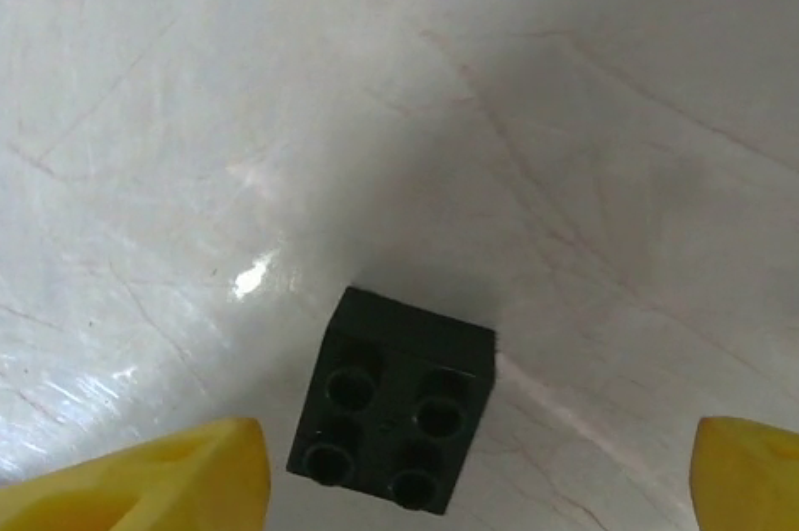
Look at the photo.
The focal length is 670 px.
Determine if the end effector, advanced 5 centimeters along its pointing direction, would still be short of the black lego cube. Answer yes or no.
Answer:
No.
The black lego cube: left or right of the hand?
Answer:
Left.
